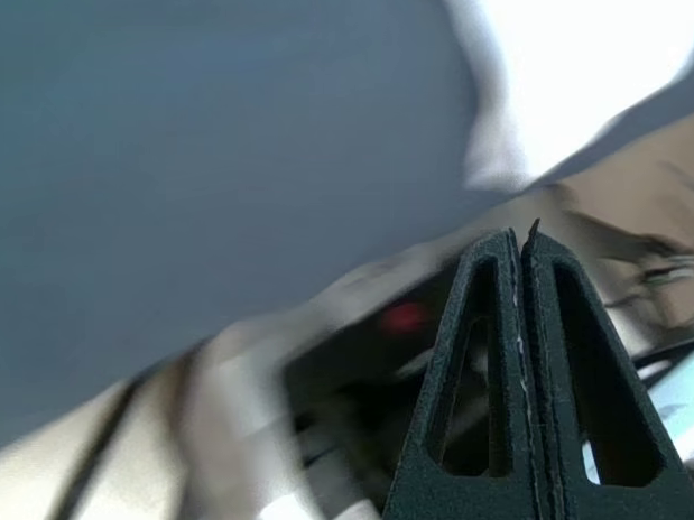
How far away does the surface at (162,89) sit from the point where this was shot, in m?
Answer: 0.295 meters.
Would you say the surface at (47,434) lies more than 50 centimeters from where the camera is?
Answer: No.
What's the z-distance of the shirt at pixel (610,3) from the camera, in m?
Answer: 0.351 meters.
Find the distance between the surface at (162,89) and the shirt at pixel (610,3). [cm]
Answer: 21.7 centimeters.
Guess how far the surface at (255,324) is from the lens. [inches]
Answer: 13.8 inches.
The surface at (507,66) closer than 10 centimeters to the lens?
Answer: No.
